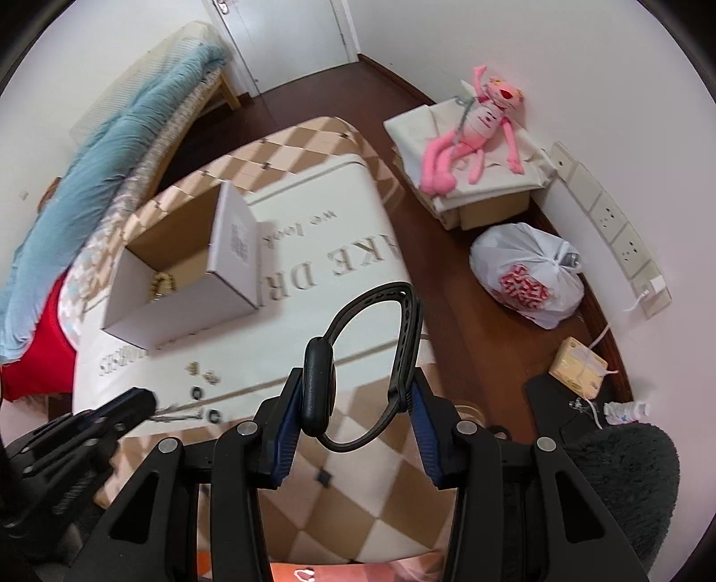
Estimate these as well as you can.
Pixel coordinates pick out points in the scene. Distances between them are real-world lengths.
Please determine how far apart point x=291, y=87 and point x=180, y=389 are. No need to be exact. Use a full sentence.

A string stretched from point x=291, y=87 to point x=180, y=389 would measure 229 centimetres.

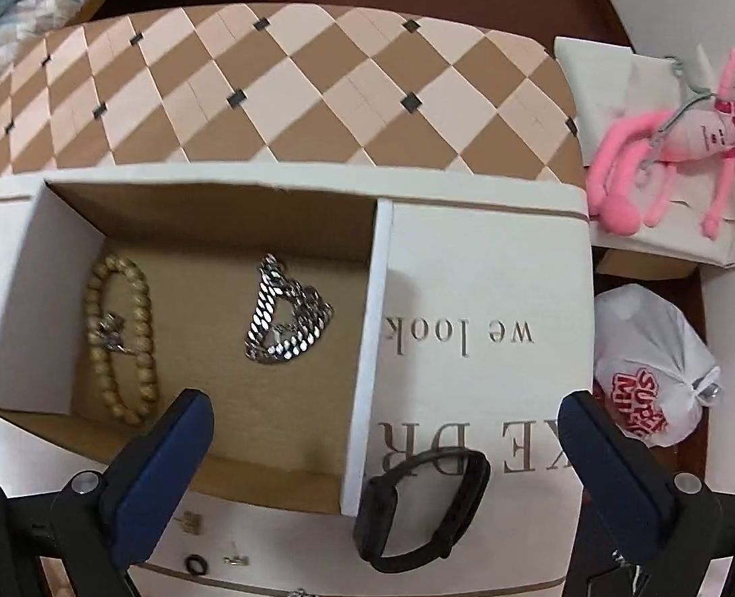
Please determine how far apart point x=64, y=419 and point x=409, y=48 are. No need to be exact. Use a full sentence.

A string stretched from point x=64, y=419 to point x=409, y=48 would measure 34 centimetres.

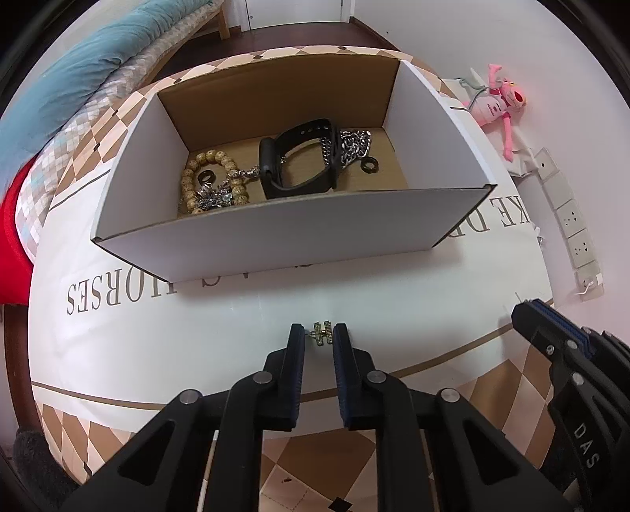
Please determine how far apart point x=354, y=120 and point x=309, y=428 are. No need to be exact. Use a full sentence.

A string stretched from point x=354, y=120 to point x=309, y=428 would measure 22 centimetres.

